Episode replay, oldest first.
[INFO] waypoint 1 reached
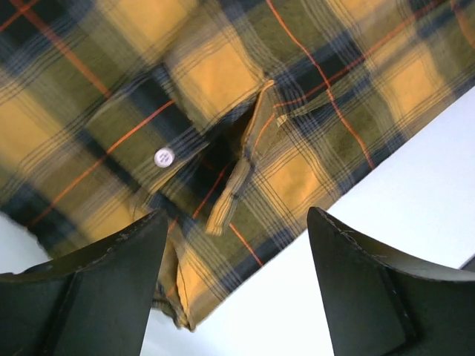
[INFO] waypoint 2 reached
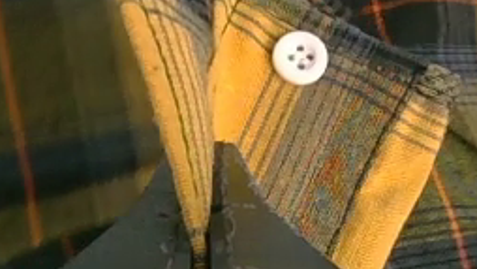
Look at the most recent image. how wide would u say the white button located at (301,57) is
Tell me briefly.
The white button located at (301,57): about 1.4 cm.
